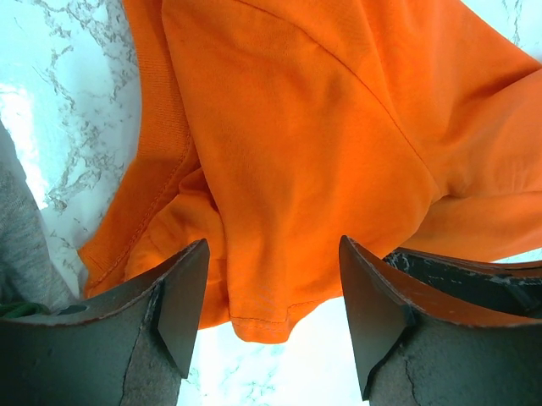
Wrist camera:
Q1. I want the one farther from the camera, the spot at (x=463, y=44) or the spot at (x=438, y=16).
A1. spot at (x=463, y=44)

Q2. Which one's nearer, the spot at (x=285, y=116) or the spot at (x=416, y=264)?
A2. spot at (x=285, y=116)

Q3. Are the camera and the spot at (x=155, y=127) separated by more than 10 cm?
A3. yes

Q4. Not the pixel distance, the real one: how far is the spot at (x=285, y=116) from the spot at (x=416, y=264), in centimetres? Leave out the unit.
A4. 13.7

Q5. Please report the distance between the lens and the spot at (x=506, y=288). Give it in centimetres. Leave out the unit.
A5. 18.2

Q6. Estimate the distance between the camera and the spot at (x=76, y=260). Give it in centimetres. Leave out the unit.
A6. 16.2

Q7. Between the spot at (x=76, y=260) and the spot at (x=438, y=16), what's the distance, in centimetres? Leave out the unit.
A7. 22.5

